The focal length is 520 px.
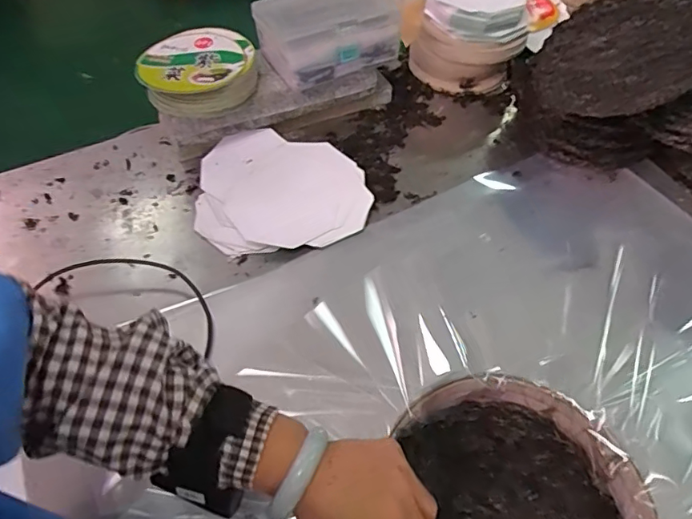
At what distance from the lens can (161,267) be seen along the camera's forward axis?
0.607 metres

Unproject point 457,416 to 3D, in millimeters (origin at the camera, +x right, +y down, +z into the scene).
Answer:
(102, 143, 472)

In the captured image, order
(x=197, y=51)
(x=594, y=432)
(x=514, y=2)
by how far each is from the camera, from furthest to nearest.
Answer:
1. (x=514, y=2)
2. (x=197, y=51)
3. (x=594, y=432)

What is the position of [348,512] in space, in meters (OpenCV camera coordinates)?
(0.002, 0.167, 0.343)

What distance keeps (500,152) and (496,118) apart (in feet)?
0.305

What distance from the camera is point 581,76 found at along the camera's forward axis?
24.10 inches

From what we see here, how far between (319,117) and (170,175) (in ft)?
0.738

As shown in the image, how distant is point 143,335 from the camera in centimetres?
36.0

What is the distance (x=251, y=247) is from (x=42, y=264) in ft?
0.799

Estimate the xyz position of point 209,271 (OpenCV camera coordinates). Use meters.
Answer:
(-0.162, 0.015, 0.616)

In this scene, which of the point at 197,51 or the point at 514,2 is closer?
the point at 197,51

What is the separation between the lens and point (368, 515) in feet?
1.120

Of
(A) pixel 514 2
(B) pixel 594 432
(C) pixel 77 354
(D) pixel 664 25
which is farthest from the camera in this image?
(A) pixel 514 2

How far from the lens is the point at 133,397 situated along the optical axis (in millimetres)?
341

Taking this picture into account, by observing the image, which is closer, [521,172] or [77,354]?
[77,354]

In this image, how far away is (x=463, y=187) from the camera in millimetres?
688

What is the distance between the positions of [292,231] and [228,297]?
4.28 inches

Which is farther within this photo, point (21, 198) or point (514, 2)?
point (514, 2)

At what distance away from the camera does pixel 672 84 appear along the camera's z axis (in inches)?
22.02

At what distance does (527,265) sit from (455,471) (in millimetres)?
278

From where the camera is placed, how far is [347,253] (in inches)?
24.47

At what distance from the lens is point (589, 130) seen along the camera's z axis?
68.9 centimetres

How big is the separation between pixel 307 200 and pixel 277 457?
353 millimetres
